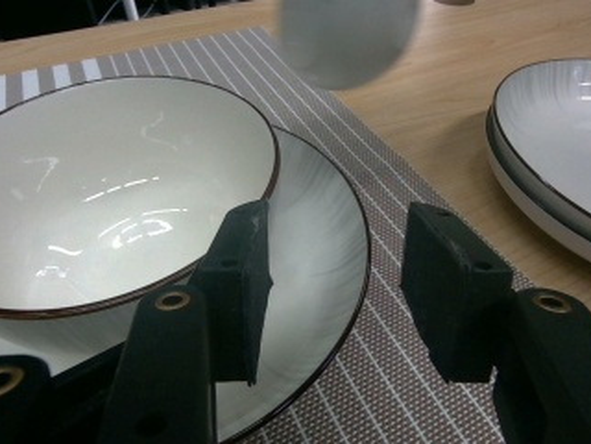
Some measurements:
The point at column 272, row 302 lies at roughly 18 cm from the camera.
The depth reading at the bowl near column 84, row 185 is 17 cm.
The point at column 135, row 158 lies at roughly 18 cm from the camera.
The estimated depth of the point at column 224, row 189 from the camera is 18 cm.
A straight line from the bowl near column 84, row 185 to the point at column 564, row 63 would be 29 cm long.
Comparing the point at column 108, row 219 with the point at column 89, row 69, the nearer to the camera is the point at column 108, row 219.
